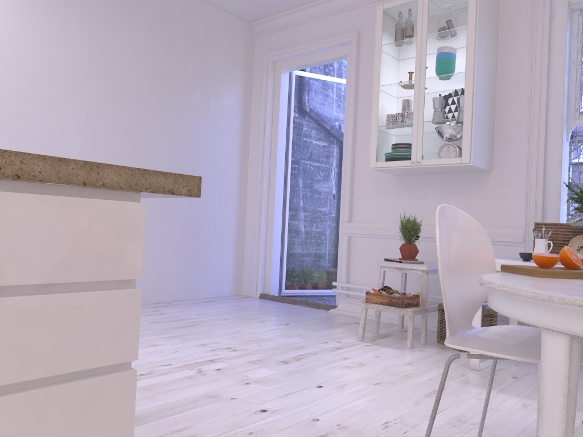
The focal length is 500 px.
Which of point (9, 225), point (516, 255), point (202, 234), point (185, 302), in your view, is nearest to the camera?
point (9, 225)

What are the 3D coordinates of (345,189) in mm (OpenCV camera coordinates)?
(493, -266, 4575)

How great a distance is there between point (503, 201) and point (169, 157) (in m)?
2.89

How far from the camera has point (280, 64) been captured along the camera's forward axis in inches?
207

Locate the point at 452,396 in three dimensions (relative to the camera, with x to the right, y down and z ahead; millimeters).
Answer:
(748, 825, 2341)

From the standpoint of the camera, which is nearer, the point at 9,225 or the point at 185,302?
the point at 9,225

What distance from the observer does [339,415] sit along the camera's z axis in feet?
6.65

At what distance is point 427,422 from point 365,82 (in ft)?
10.6

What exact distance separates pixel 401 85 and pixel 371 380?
2.28 meters

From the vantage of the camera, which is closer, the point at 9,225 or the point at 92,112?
the point at 9,225

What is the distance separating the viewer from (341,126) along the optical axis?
18.6ft

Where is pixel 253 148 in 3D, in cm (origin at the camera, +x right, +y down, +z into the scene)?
(-41, -75, 541)

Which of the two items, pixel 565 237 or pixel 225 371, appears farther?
pixel 565 237

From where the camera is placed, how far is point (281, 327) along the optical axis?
376cm

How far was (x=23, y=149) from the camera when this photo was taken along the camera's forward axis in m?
3.72

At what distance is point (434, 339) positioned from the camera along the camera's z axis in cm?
360

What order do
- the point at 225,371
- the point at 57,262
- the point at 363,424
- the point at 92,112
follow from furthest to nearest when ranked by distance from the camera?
the point at 92,112 > the point at 225,371 > the point at 363,424 > the point at 57,262

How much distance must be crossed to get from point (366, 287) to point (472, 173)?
128cm

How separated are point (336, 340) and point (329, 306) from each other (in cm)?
124

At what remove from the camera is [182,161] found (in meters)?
4.80

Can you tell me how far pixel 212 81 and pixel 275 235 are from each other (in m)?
1.69

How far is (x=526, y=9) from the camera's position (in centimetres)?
364

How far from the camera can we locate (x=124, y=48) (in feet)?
14.2
